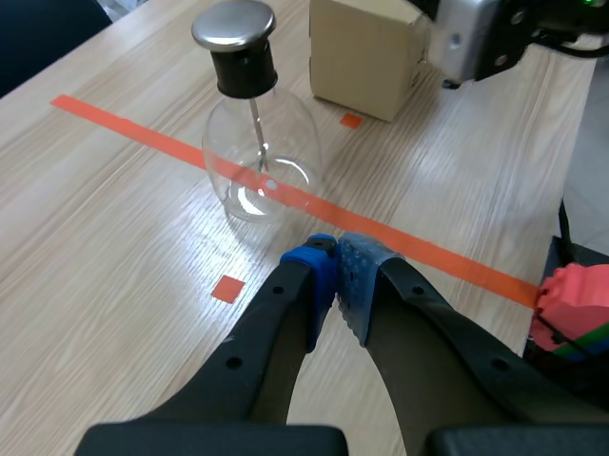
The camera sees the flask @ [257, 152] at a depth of 26.6cm.
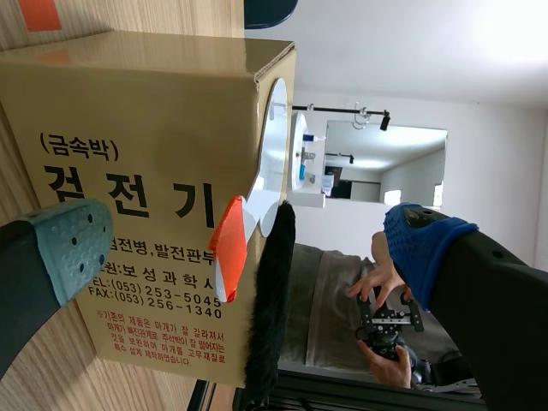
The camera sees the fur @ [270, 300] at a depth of 15.2cm.
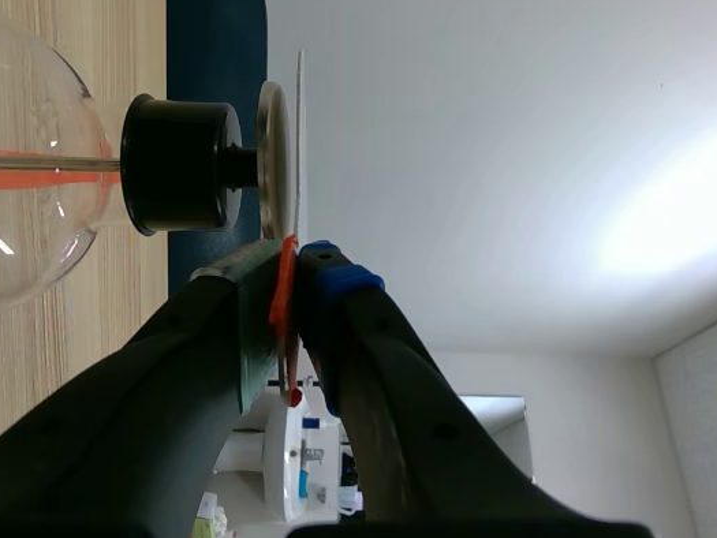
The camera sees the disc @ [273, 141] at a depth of 12.9cm.
